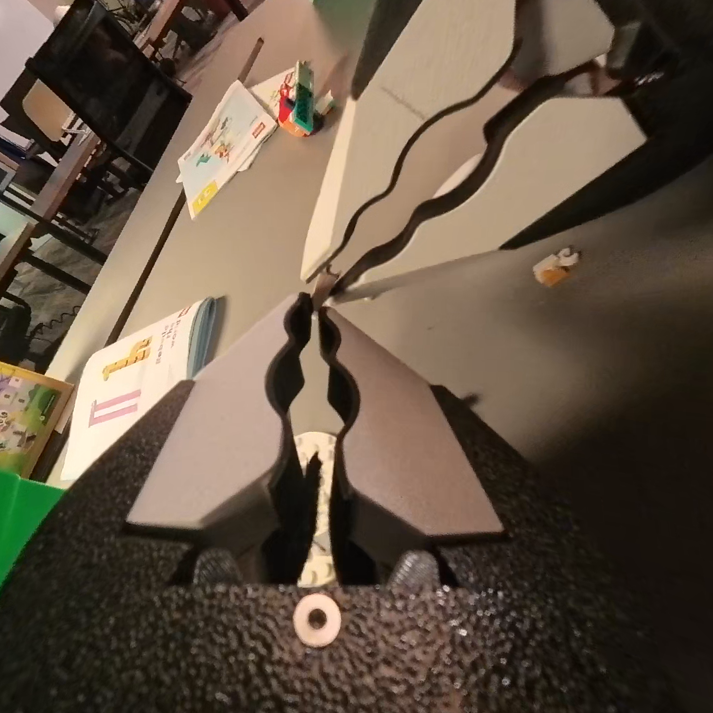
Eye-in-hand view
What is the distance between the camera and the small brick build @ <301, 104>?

about 300 mm

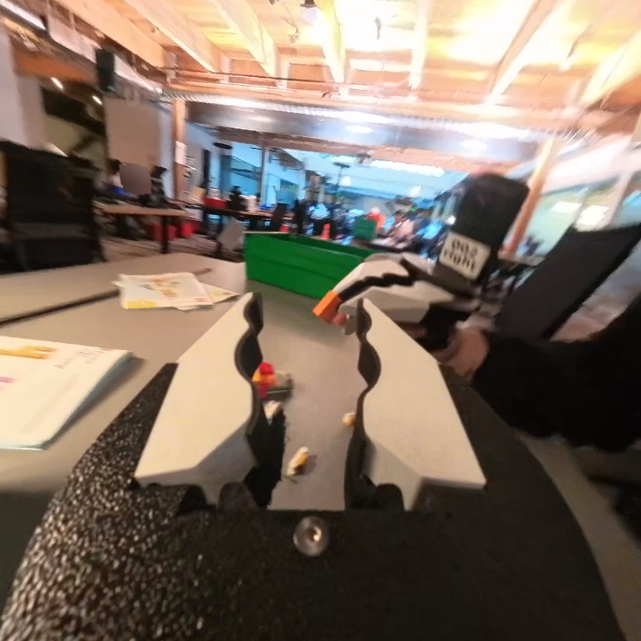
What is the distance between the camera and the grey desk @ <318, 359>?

about 366 mm

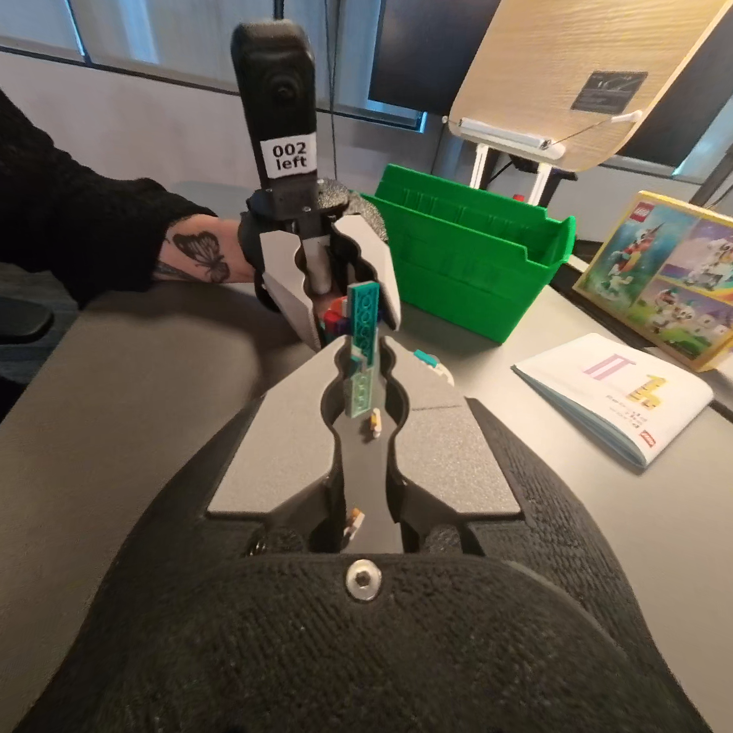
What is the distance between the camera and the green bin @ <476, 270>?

about 301 mm

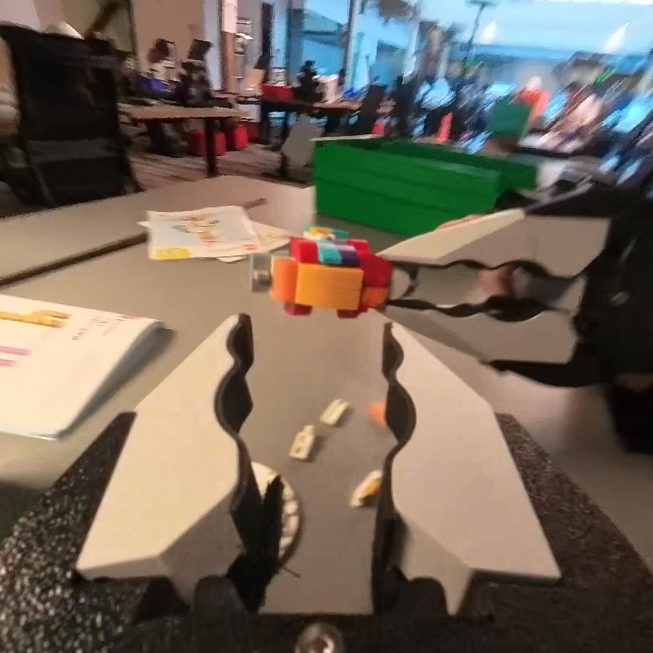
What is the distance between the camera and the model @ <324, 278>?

about 157 mm

